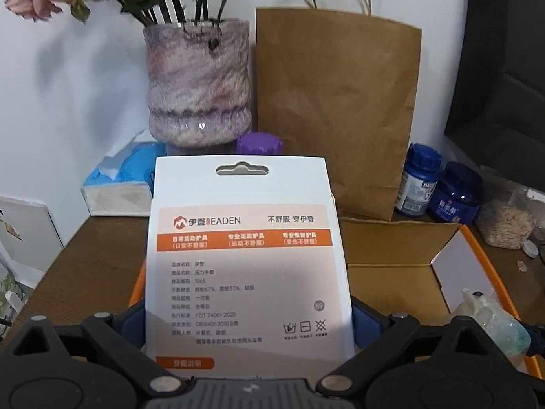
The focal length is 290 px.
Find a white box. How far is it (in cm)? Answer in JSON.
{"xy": [248, 294], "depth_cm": 12.0}
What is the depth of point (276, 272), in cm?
12.5
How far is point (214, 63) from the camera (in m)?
0.273
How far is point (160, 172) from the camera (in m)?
0.139
